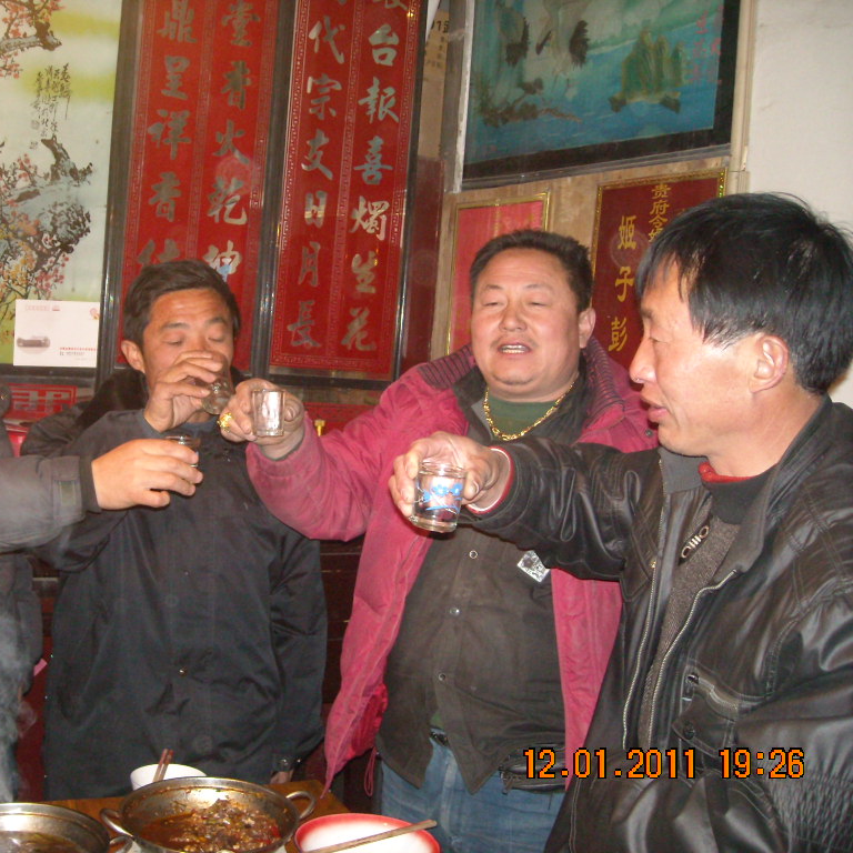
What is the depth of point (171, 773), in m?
1.672
